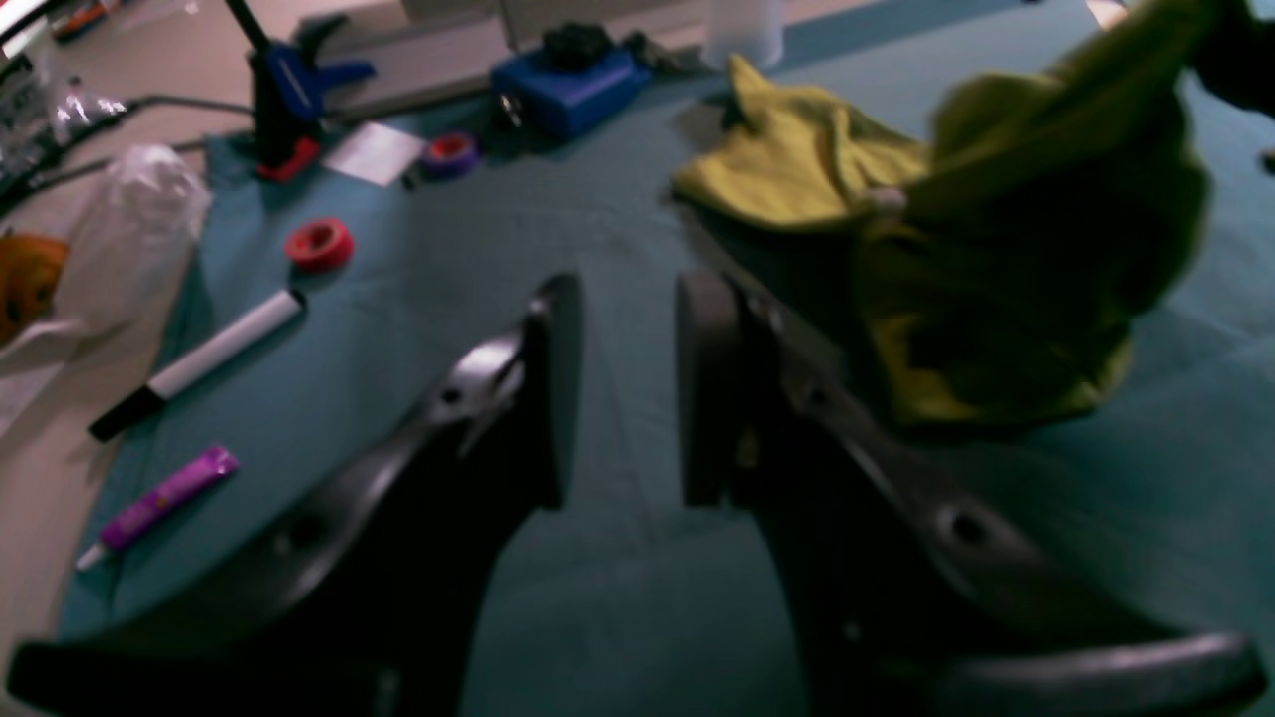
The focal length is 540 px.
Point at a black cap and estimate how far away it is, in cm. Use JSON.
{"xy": [126, 414], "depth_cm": 33.5}
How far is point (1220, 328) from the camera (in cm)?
29.5
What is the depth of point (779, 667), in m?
0.222
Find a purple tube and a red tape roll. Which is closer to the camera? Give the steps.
Purple tube: pixel (160, 503), depth ≈ 29.4 cm
Red tape roll: pixel (319, 244), depth ≈ 43.3 cm
Compare the depths: 29.4 < 43.3
Answer: purple tube
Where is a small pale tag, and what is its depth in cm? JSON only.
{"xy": [886, 200], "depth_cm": 27.8}
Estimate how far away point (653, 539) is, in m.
0.262
